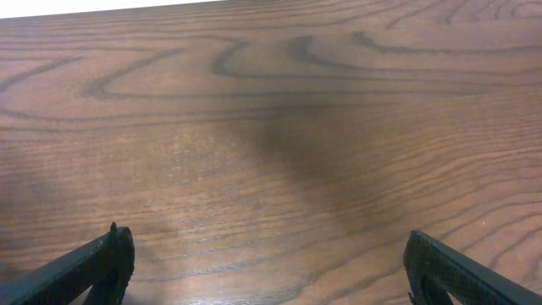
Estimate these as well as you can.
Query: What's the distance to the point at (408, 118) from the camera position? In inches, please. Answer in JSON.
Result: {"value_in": 11.7}
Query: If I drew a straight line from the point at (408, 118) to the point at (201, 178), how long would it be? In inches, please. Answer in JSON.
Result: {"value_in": 9.0}
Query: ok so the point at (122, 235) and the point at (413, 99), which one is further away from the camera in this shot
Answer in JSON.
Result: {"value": "point at (413, 99)"}
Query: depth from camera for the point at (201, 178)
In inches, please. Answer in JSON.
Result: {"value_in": 10.8}
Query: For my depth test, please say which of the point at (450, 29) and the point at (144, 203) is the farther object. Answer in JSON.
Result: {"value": "point at (450, 29)"}
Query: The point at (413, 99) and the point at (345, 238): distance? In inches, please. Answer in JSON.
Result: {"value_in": 6.7}
